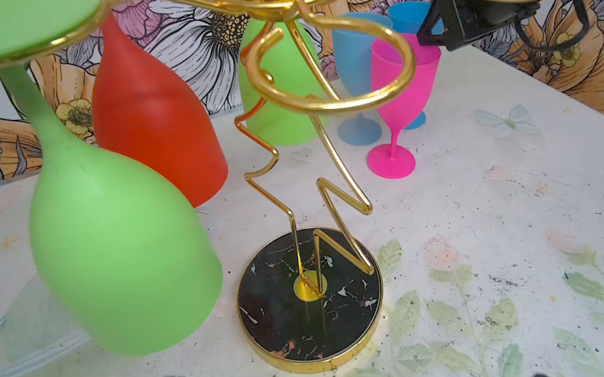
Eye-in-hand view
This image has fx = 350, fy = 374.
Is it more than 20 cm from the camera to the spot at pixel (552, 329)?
Yes
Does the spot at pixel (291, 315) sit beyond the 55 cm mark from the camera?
No
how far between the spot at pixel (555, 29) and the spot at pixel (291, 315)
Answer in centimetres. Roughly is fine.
76
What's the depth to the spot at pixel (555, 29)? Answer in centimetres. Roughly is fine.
67
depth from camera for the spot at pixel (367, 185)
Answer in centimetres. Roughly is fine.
50
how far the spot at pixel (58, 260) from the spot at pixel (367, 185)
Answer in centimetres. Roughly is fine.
38
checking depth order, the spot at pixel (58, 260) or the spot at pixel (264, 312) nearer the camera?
spot at pixel (58, 260)
